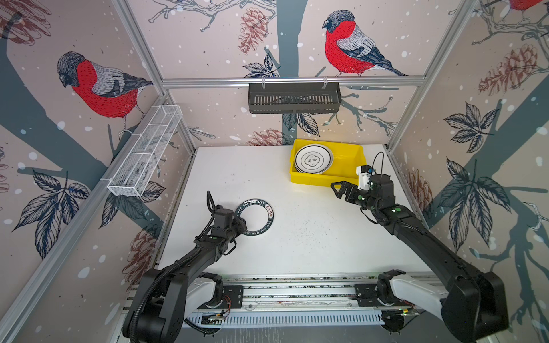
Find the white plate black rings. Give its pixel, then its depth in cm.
(311, 159), 110.6 cm
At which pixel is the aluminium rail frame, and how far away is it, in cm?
(300, 292), 76.2 cm
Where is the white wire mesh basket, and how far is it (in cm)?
(135, 172), 73.3 cm
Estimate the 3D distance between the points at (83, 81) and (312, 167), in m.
0.911
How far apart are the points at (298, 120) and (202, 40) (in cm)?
59.1
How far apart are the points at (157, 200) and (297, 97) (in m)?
0.849
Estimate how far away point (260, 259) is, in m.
0.839
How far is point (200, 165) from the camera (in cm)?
118.3
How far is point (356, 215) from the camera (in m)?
0.976
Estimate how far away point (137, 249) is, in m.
0.810
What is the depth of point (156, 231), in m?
0.935
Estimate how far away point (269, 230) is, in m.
0.916
